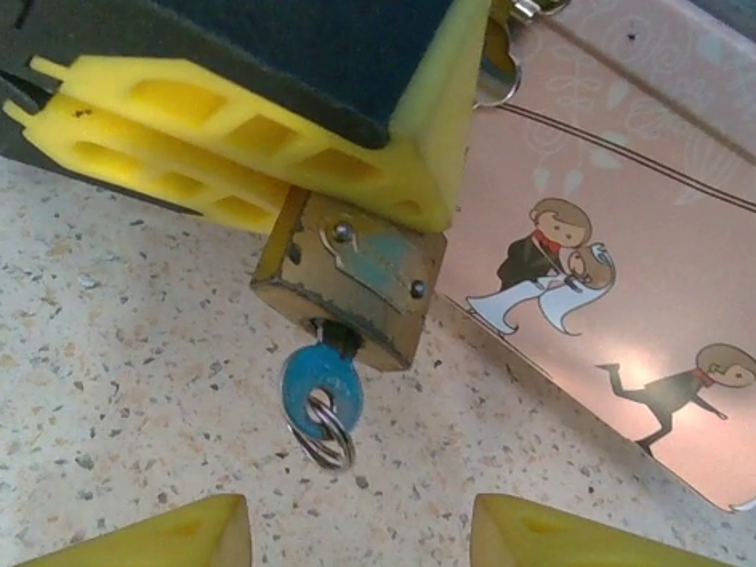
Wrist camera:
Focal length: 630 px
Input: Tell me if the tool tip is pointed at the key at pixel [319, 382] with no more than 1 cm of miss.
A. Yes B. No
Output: B. No
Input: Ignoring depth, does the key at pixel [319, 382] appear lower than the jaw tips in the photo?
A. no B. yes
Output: A. no
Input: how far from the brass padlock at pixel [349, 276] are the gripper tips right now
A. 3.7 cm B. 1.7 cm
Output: A. 3.7 cm
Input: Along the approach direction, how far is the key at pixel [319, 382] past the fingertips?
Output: 1.0 cm
